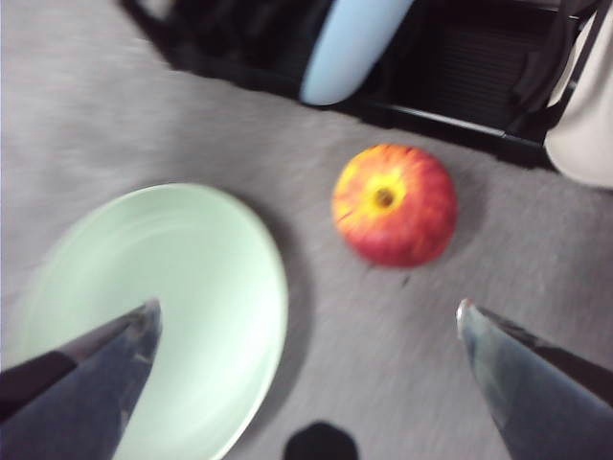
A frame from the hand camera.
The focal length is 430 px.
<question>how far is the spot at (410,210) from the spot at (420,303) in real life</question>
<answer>73mm.</answer>
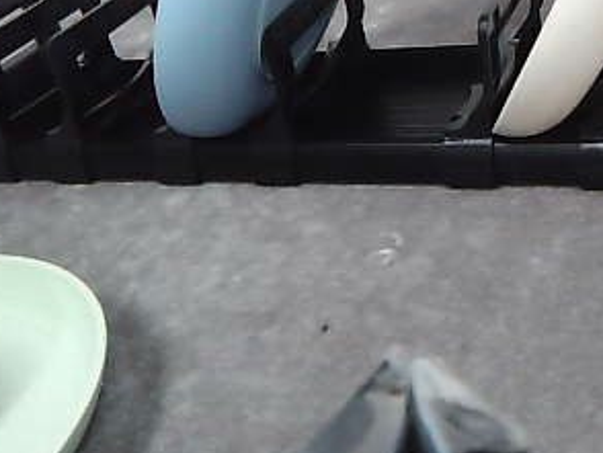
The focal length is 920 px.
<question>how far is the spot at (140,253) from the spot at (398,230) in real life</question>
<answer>122mm.</answer>
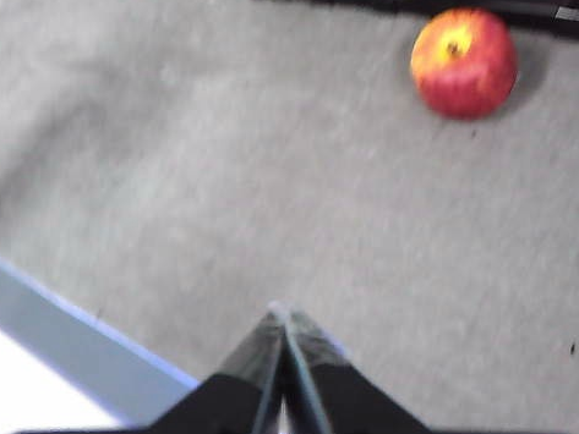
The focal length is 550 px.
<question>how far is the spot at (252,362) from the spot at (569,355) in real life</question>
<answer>287mm.</answer>
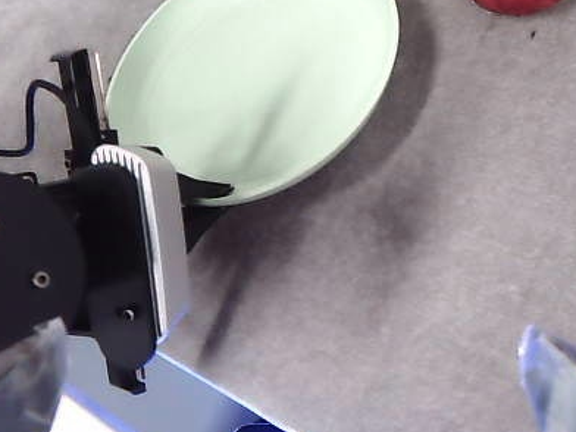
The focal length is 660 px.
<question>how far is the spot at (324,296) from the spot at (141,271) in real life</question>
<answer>149mm.</answer>
